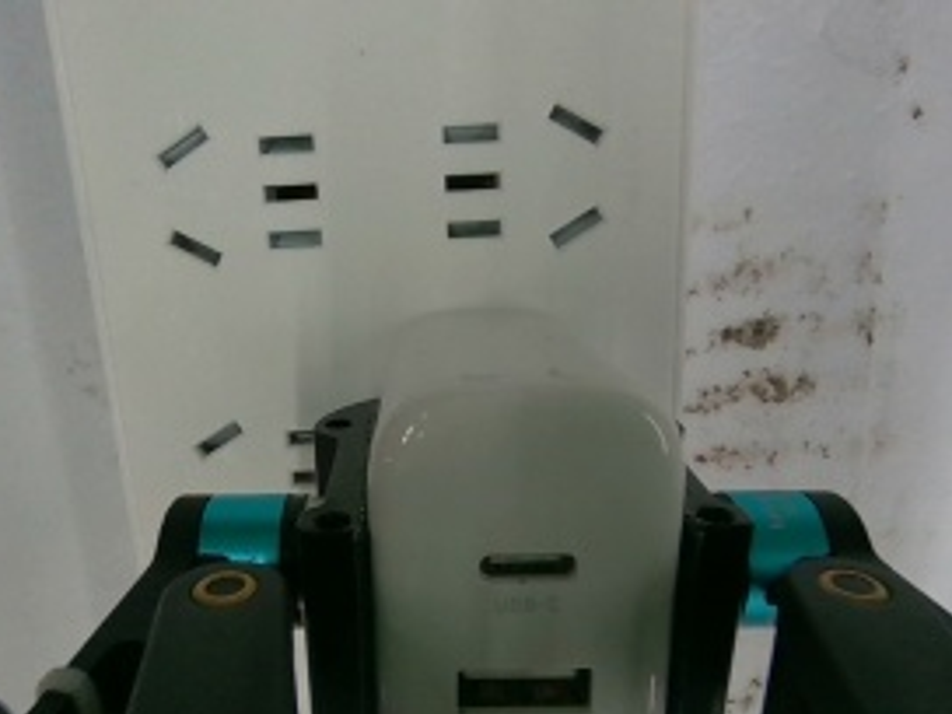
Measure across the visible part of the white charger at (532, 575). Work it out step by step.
Real span: about 2.9 cm
Edge pixels: (376, 575), (673, 575)
Apparent span = 673 - 376 = 297 px
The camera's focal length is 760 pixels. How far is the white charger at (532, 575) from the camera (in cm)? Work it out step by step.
Depth = focal length * real span / apparent span = 760 * 2.9 / 297 = 7.4 cm
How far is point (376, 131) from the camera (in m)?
0.10
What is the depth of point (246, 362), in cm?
11.2
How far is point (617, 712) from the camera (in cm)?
7.8
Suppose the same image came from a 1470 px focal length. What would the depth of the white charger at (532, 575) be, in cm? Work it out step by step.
Depth = focal length * real span / apparent span = 1470 * 2.9 / 297 = 14.4 cm
